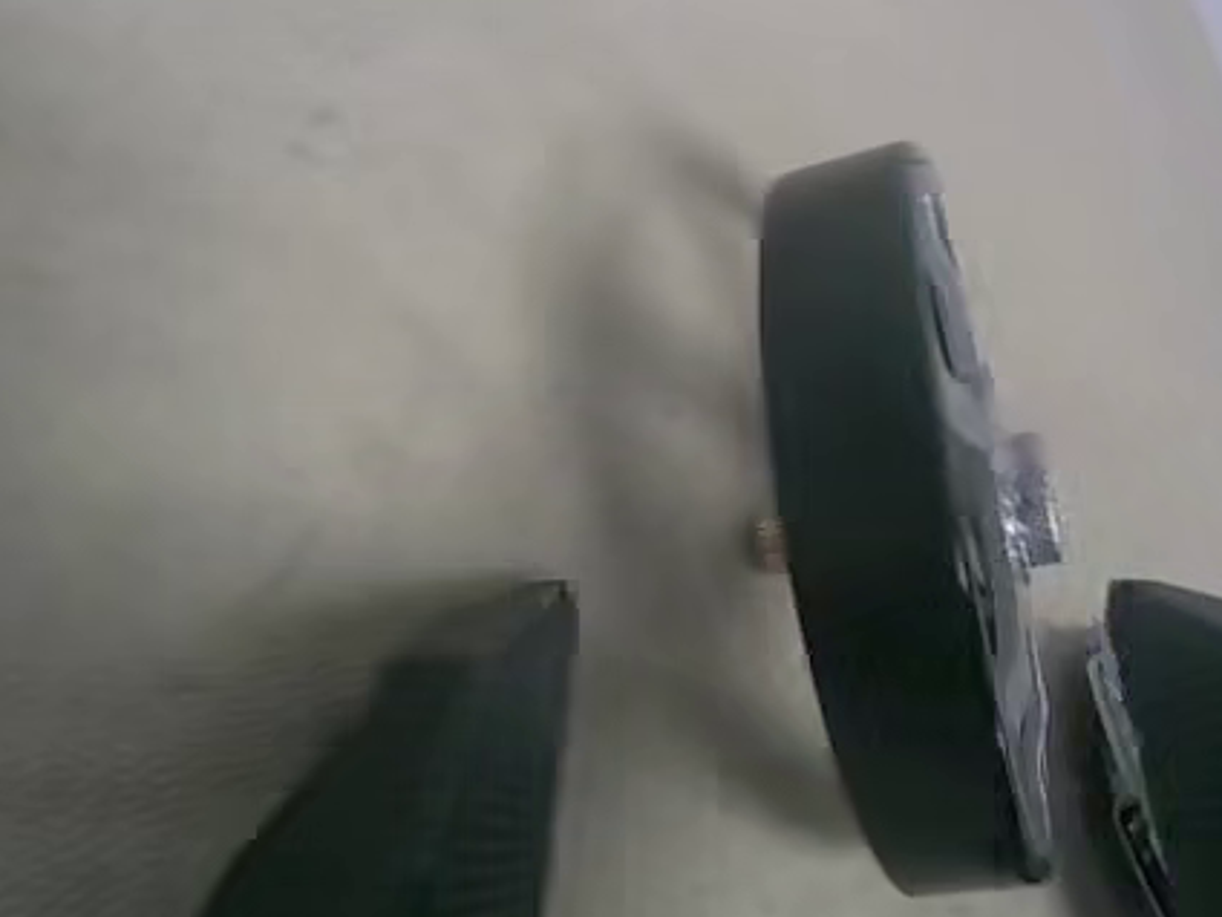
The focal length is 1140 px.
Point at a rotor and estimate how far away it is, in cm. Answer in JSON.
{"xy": [906, 520], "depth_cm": 9.2}
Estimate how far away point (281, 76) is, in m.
0.094
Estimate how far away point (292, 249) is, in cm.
9.1
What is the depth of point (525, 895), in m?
0.086
